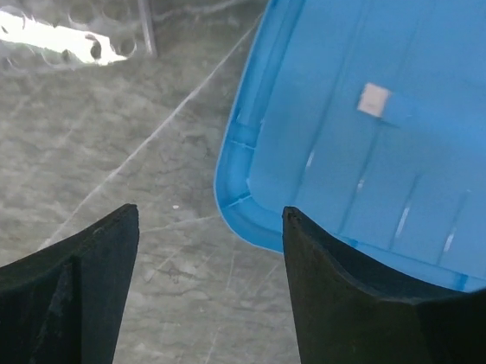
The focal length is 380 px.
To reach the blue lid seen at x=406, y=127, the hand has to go right.
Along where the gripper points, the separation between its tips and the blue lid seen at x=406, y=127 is 4 in.
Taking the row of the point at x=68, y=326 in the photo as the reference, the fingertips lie above it.
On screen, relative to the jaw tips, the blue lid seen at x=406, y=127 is higher.
